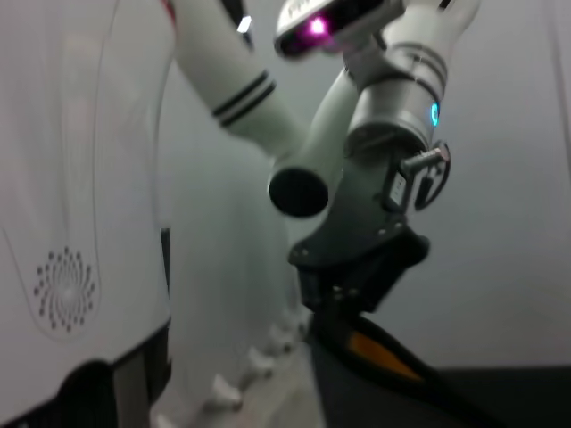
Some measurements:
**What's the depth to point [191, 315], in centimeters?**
221.9 cm.

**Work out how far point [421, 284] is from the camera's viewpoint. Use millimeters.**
765 mm.

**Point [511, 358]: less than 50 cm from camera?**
No.

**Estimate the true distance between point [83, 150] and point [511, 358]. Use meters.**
0.648 m.

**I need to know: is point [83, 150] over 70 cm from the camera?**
No.

